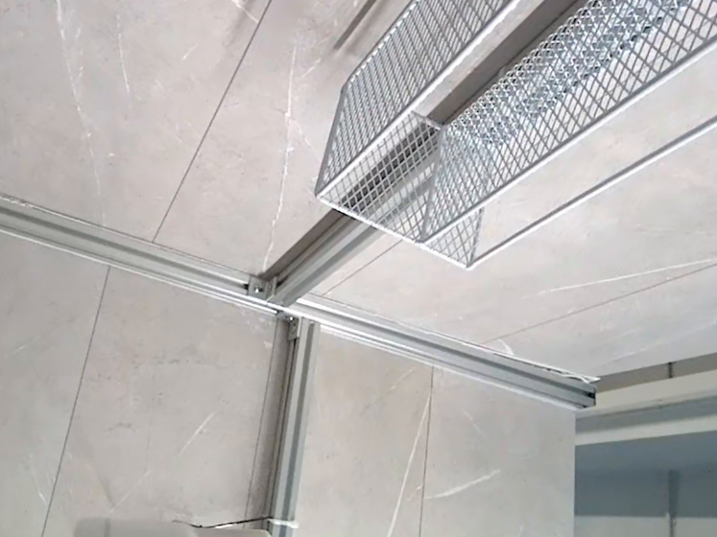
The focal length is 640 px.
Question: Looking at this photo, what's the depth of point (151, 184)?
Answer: 713 mm

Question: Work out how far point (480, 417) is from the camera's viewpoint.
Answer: 1061 mm

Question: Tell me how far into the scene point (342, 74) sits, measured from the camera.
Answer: 546 mm

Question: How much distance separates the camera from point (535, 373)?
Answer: 1103 mm

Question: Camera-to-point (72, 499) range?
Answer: 735 mm

